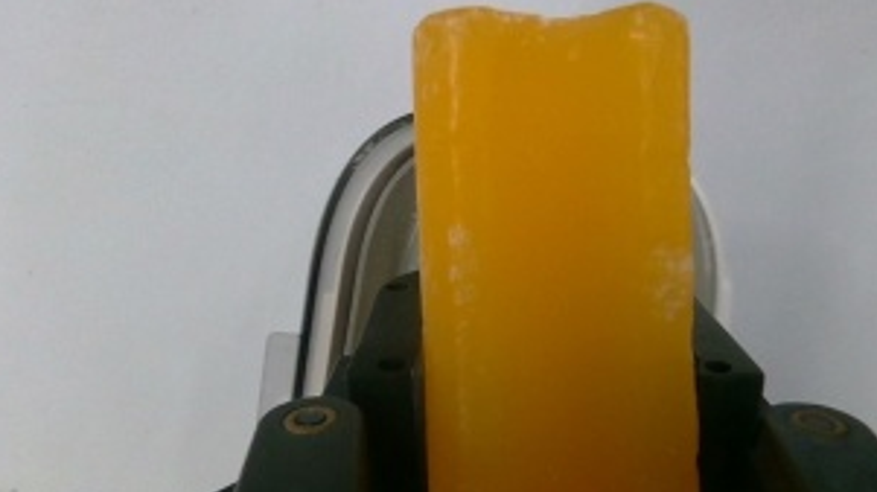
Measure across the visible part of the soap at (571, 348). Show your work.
Real size: about 3.2 cm
Edges: (423, 352), (688, 345)
Size in the image = sqrt((688 - 423)^2 + (352 - 345)^2) = 265 px
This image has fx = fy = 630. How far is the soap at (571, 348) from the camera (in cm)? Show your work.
Distance from the camera = focal length * real size / size in the image = 630 * 3.2 / 265 = 7.6 cm
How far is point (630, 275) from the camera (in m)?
0.07
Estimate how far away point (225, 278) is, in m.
0.19
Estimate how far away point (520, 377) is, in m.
0.07
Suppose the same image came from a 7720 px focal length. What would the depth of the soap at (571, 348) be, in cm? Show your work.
Distance from the camera = focal length * real size / size in the image = 7720 * 3.2 / 265 = 93.2 cm
